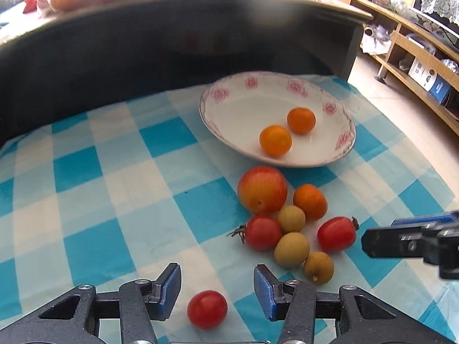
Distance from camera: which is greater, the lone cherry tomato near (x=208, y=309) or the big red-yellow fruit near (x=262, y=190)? The big red-yellow fruit
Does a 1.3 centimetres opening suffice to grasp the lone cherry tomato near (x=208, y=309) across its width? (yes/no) No
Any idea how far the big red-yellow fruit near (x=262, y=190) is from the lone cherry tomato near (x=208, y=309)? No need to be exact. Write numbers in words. Ten centimetres
